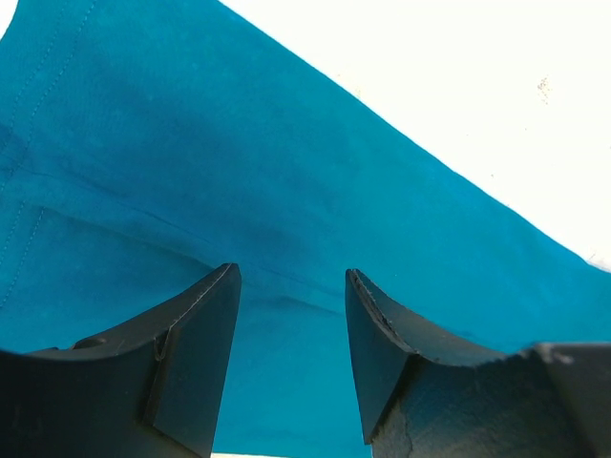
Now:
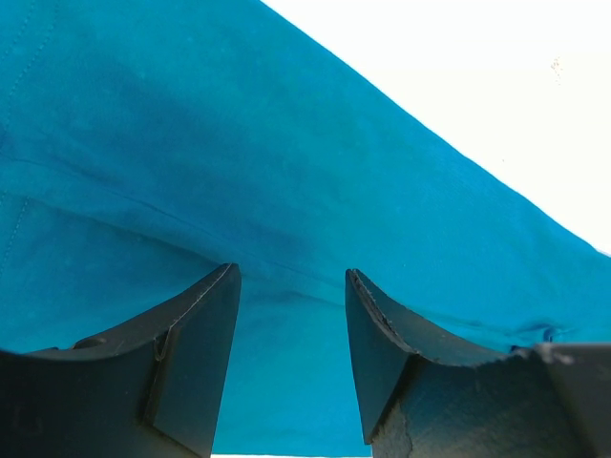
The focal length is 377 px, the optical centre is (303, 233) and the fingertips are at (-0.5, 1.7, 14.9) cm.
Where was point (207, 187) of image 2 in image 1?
[208, 199]
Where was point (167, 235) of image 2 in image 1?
[170, 243]
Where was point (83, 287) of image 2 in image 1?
[91, 290]
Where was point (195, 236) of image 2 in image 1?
[196, 244]
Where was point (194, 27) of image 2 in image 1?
[198, 54]
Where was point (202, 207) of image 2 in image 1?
[204, 218]
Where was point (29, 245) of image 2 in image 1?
[43, 251]
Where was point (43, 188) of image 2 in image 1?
[59, 199]
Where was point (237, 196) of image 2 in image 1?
[236, 207]
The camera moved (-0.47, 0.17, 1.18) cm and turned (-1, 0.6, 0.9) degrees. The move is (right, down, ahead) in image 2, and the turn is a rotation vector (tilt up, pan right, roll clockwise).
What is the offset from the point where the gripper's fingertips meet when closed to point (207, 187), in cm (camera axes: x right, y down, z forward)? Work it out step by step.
In image 1: (208, 199)
Lens distortion: small
Without the rotation = (208, 199) rotated by (1, -0.6, -0.9) degrees = (203, 194)
Disparity in y = 194 − 187 = 7 px, too small to triangulate
Estimated depth ≈ 16.4 cm
Right of the camera = (x − centre x) × depth / focal length = (207 − 303) × 16.4 / 377 = -4.2 cm
Down from the camera = (y − centre y) × depth / focal length = (187 − 233) × 16.4 / 377 = -2.0 cm
From the fingertips = (right, down, depth) − fingertips = (-4.2, -2.0, 16.4) − (-0.5, 1.7, 14.9) = (-3.7, -3.7, 1.5) cm
Between the fingers? no
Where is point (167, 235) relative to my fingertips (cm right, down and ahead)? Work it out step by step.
In image 1: (170, 243)
Lens distortion: small
Without the rotation = (170, 243) rotated by (1, -0.6, -0.9) degrees = (166, 239)
Disparity in y = 239 − 235 = 4 px, too small to triangulate
Estimated depth ≈ 16.3 cm
Right of the camera = (x − centre x) × depth / focal length = (167 − 303) × 16.3 / 377 = -5.9 cm
Down from the camera = (y − centre y) × depth / focal length = (235 − 233) × 16.3 / 377 = 0.1 cm
From the fingertips = (right, down, depth) − fingertips = (-5.9, 0.1, 16.3) − (-0.5, 1.7, 14.9) = (-5.4, -1.6, 1.4) cm
Between the fingers? no
